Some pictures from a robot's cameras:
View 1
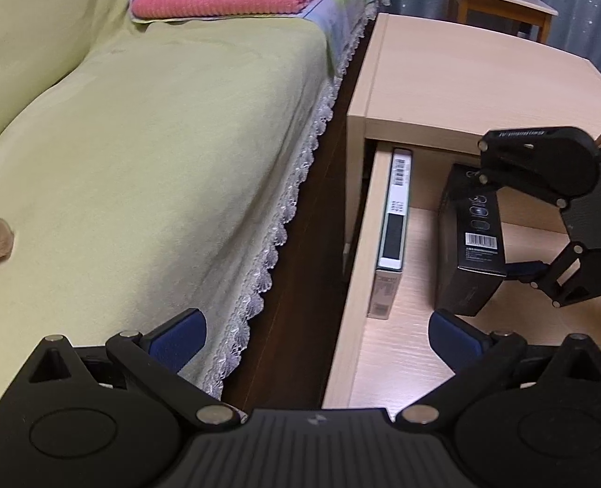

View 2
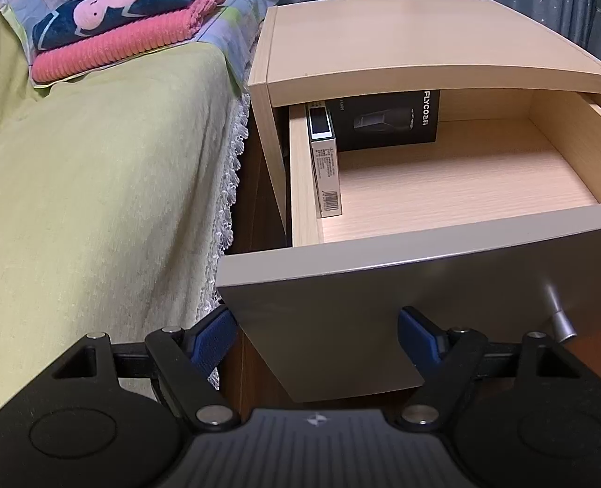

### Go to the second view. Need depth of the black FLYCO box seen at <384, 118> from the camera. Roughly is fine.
Approximately 0.36 meters

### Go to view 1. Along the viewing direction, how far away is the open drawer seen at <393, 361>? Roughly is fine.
Approximately 0.29 meters

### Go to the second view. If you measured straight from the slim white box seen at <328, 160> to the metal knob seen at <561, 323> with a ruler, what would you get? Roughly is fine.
Approximately 0.21 meters

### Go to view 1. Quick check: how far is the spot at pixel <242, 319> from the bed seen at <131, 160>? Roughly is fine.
Approximately 0.28 meters

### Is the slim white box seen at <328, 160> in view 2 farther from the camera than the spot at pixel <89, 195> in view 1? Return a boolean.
False

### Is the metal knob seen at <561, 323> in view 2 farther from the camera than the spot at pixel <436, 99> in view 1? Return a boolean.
False

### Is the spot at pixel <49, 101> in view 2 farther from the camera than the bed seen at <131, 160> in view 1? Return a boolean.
True

